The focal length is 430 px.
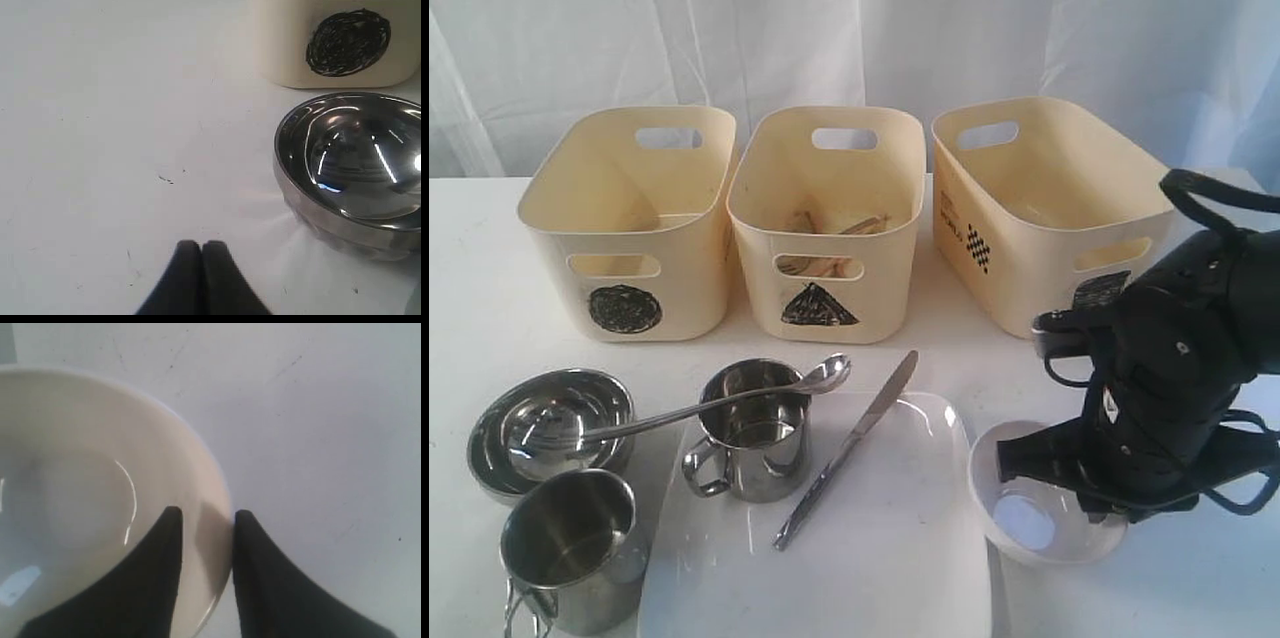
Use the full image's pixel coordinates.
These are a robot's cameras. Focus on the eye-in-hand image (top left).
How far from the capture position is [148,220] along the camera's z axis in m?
0.287

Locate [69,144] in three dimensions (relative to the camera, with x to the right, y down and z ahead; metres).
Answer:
(-0.115, -0.010, 0.347)

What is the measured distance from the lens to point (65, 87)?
1.356ft

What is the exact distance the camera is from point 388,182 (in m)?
0.263

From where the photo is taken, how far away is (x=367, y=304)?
0.244 meters

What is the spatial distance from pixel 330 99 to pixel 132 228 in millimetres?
155

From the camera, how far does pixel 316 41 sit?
35.7 cm

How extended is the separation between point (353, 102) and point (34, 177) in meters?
0.232

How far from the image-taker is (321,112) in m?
0.285

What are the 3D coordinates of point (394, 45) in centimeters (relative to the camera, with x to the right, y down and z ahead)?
(15.0, -9.2, 36.3)

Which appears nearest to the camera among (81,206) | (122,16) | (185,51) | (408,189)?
(408,189)

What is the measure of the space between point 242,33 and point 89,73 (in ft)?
0.596

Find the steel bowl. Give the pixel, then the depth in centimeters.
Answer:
[372,172], 26.7 centimeters

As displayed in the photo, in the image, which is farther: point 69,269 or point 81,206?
point 81,206

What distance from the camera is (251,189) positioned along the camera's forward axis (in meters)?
0.310

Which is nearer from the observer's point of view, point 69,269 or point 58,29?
point 69,269

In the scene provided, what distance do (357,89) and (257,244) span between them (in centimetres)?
20.1

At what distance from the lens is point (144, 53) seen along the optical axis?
0.465 metres
